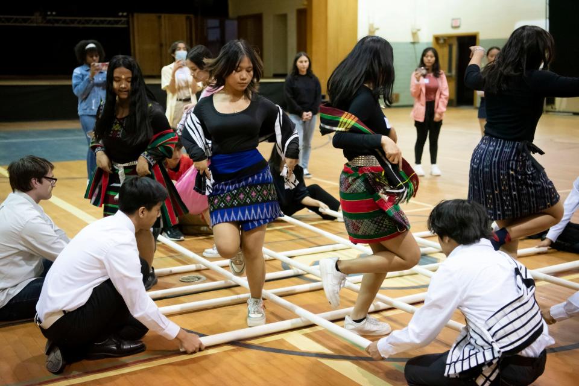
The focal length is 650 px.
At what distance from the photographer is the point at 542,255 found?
512cm

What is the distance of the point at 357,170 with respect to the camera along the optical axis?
3.17 metres

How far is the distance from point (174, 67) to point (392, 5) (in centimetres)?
1492

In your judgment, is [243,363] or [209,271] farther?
[209,271]

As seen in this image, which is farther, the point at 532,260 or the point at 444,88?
the point at 444,88

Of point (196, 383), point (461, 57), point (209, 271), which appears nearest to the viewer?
point (196, 383)

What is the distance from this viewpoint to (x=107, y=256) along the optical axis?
9.73 feet

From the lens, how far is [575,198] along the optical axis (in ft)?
16.1

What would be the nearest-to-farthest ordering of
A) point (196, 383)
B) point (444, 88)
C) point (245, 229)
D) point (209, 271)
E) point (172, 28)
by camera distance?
1. point (196, 383)
2. point (245, 229)
3. point (209, 271)
4. point (444, 88)
5. point (172, 28)

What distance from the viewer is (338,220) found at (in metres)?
6.34

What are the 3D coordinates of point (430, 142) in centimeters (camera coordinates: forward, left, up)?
(880, -191, 68)

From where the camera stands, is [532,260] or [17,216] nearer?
[17,216]

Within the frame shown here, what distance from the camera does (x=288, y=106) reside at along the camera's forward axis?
886cm

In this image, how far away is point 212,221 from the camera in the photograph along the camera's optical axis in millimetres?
3525

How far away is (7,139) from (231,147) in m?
11.0

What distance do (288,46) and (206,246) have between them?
1907cm

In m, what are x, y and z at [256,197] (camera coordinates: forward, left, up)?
(3.52, 0.18, -0.02)

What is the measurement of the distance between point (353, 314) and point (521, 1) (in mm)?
16760

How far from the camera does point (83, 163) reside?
405 inches

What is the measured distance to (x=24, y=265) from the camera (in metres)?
3.72

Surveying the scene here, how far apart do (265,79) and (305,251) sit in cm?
1488

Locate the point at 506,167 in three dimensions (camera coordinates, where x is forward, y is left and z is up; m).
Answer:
(3.62, -1.21, 0.14)

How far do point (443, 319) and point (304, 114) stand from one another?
21.3 ft
